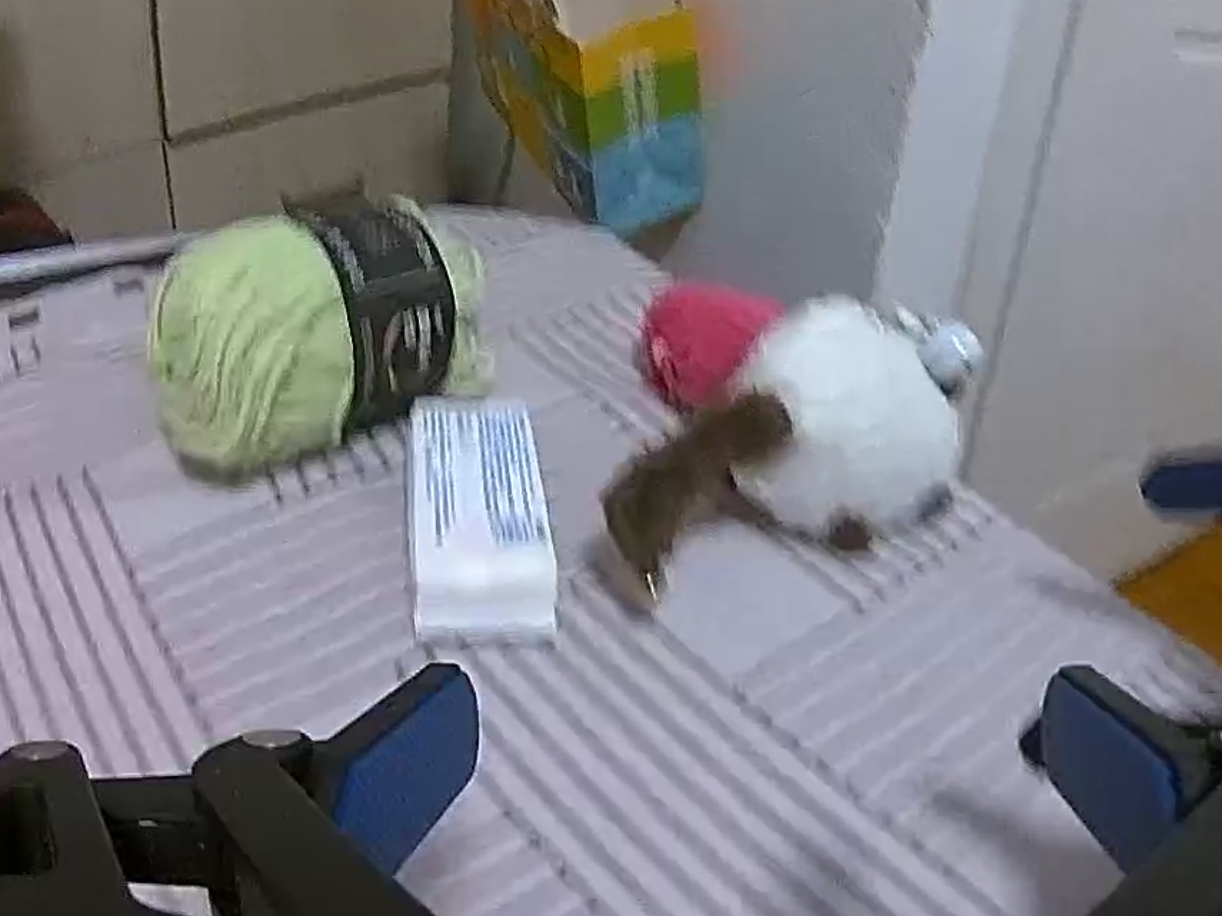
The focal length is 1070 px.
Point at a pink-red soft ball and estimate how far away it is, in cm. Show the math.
Pixel: (699, 337)
Edge pixels: (656, 392), (731, 289)
Span in pixels = sqrt((731 - 656)^2 + (392 - 289)^2) = 127 px
Actual span ≈ 4.8 cm
Depth = focal length * actual span / span in pixels = 1070 * 4.8 / 127 = 40.4 cm
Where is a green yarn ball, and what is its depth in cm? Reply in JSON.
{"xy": [313, 337], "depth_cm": 30.3}
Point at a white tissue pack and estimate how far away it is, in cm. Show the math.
Pixel: (485, 516)
Edge pixels: (406, 524), (549, 519)
Span in pixels = sqrt((549 - 406)^2 + (524 - 519)^2) = 143 px
Actual span ≈ 4.2 cm
Depth = focal length * actual span / span in pixels = 1070 * 4.2 / 143 = 31.4 cm
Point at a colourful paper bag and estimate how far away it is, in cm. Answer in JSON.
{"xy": [613, 95], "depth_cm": 76.0}
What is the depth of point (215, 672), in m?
0.262
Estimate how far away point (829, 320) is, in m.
0.332
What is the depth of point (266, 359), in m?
0.291
